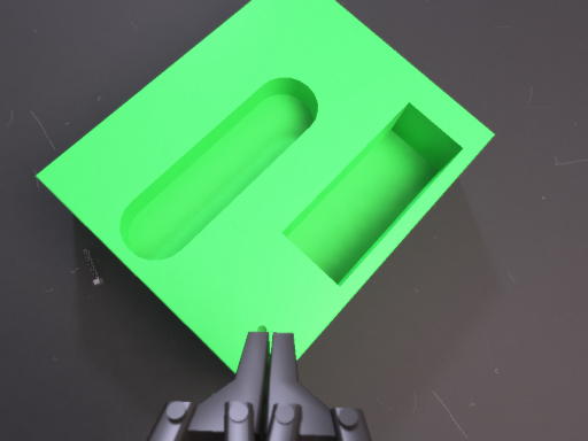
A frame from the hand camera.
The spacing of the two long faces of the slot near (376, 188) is 36 mm.
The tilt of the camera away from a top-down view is 17 deg.
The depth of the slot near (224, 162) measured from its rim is 16 mm.
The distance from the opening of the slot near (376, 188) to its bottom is 31 mm.
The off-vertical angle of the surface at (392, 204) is 90 deg.
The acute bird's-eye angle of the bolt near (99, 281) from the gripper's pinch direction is 63 deg.
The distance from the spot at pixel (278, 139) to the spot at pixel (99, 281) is 118 mm.
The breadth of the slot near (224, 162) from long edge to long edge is 32 mm.
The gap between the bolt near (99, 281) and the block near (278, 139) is 9 mm.
